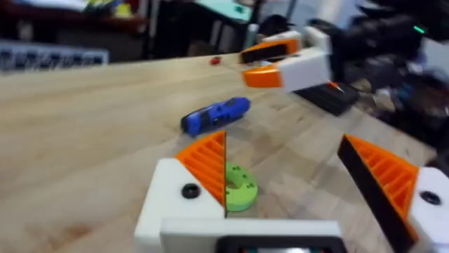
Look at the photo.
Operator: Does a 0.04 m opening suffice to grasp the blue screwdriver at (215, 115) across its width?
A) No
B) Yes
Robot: A
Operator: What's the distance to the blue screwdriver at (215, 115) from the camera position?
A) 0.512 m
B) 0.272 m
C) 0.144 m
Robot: A
